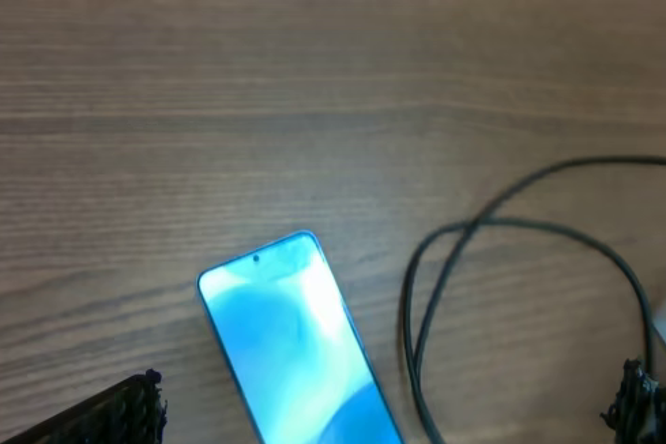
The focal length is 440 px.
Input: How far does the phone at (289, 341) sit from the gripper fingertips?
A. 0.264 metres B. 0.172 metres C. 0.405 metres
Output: B.
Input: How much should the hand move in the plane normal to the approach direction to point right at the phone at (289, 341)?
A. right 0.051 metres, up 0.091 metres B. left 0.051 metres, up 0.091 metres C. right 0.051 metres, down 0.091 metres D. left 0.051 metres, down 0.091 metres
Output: D.
